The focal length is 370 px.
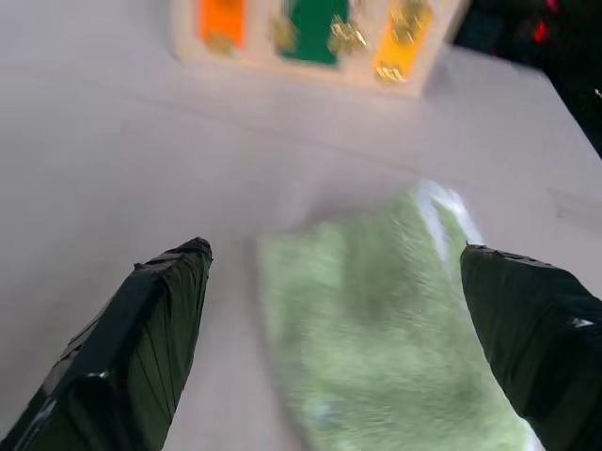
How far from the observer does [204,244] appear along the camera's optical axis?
0.331 ft

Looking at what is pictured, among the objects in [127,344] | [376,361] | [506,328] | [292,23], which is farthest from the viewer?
[292,23]

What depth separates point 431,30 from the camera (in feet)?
1.203

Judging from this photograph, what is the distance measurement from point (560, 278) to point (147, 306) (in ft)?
0.254

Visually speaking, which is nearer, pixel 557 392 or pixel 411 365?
pixel 557 392

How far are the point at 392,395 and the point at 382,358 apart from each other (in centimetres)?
1.6

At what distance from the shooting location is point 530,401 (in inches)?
2.82

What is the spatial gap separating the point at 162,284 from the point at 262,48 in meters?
0.355

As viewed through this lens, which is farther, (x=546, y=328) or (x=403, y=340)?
(x=403, y=340)

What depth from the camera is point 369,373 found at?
0.549ft

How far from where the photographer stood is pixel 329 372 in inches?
6.73

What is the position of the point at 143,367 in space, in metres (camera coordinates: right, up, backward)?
(-0.025, -0.023, -0.061)

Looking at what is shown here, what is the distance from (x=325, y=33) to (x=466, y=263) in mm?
327

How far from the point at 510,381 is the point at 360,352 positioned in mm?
99

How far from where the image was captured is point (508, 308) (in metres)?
0.079

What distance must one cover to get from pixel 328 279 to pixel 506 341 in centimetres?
12.5

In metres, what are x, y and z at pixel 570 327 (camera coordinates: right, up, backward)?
(0.046, -0.017, -0.062)

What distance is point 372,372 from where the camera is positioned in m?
0.167

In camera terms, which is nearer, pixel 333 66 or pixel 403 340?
pixel 403 340

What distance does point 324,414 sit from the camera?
0.544 ft

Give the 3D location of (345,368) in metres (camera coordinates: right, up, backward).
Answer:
(0.022, -0.065, -0.169)

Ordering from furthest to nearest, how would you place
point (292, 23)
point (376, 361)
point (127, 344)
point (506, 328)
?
point (292, 23)
point (376, 361)
point (506, 328)
point (127, 344)

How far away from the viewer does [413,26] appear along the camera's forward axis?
36.2 cm
